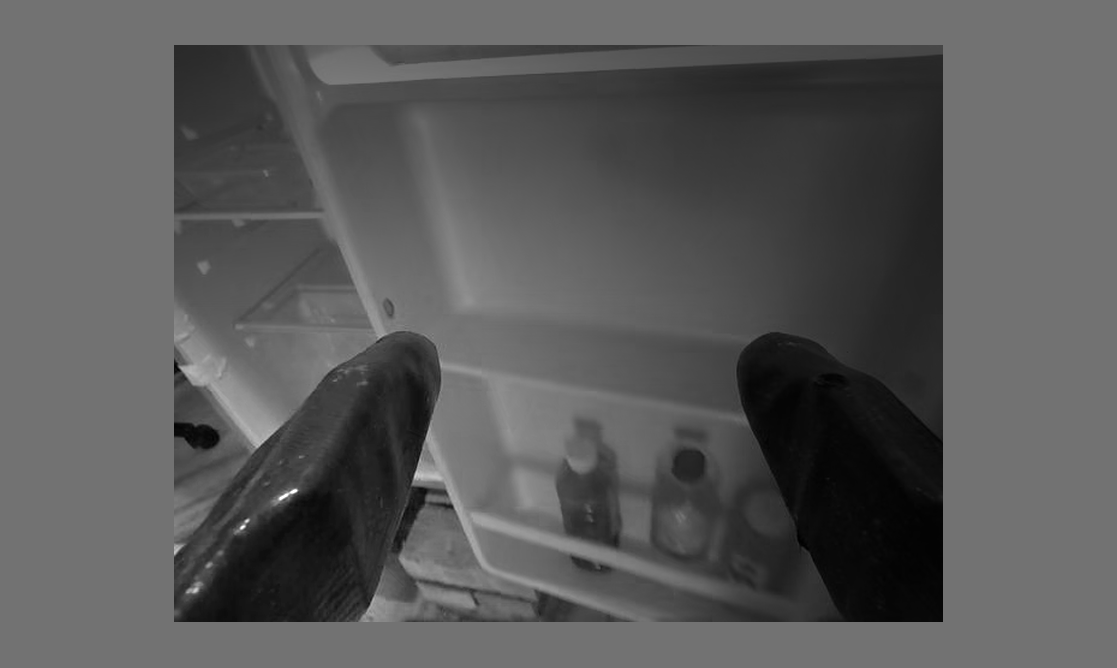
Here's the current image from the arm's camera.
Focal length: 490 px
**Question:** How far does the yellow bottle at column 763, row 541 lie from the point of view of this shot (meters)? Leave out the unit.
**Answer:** 0.425

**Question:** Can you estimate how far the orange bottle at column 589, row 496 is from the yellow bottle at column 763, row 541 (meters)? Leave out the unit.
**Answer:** 0.161

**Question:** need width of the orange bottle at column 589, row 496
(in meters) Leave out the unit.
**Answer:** 0.060

